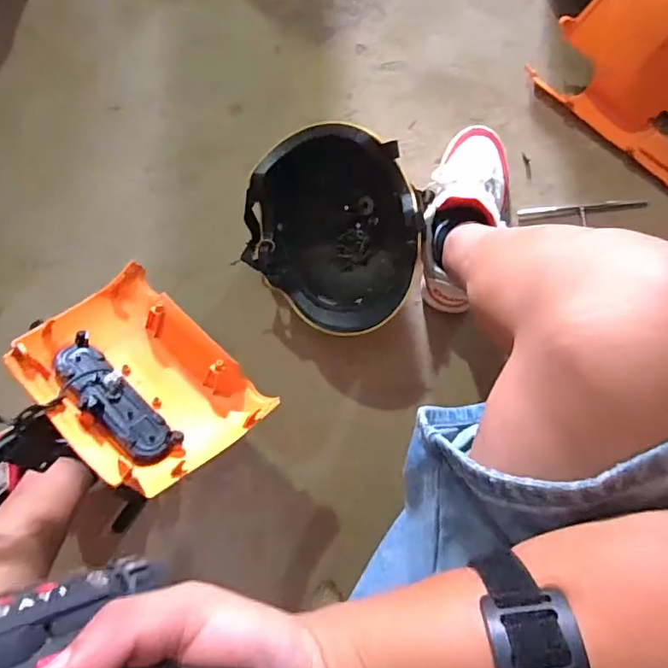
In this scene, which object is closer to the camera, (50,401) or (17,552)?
(50,401)

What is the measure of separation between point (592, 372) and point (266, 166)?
0.500 meters

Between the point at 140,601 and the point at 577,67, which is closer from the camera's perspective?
the point at 140,601

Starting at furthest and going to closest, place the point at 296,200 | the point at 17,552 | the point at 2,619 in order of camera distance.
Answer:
the point at 296,200
the point at 17,552
the point at 2,619

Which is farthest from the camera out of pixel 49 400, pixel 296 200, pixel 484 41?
pixel 484 41

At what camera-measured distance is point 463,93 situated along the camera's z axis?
2.446 ft

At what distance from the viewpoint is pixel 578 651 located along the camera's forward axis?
0.214 meters

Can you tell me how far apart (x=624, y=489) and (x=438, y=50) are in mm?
721

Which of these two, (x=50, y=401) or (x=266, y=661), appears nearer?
(x=266, y=661)

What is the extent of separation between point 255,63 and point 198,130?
14.1 cm

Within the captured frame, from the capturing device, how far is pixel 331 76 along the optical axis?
2.490ft

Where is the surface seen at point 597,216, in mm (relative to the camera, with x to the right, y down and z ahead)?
(385, -175, 719)

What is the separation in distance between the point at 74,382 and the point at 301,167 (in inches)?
14.34

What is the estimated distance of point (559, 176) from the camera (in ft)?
2.391

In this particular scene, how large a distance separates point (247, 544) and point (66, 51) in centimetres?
82.7

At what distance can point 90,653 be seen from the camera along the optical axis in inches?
7.95

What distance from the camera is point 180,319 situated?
600 mm

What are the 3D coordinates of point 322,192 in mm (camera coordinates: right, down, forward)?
(-15, -196, 676)

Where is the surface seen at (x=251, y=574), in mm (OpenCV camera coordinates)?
(-114, 329, 777)

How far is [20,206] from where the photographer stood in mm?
804

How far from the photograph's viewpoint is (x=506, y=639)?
0.219m

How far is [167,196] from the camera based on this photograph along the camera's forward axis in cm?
78.4

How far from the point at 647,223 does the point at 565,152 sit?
153 mm
